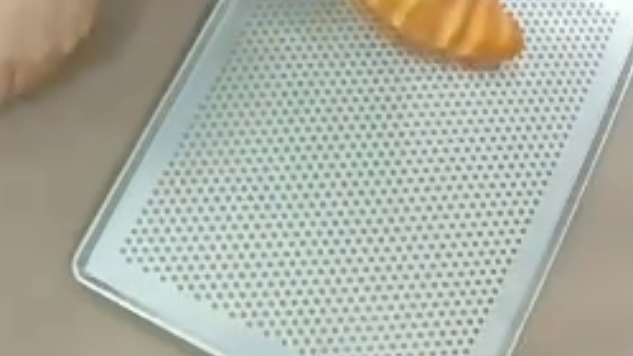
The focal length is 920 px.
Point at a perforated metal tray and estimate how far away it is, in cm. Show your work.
Location: (339, 209)
Opposite edges: (192, 50), (561, 234)
Apparent size = sqrt((561 - 192)**2 + (234 - 50)**2) = 412 px
True size ~ 30.7 cm
Distance = focal length * true size / apparent size = 920 * 30.7 / 412 = 68.6 cm
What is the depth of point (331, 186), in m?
0.66
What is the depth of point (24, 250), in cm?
66.0
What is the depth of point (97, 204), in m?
0.67
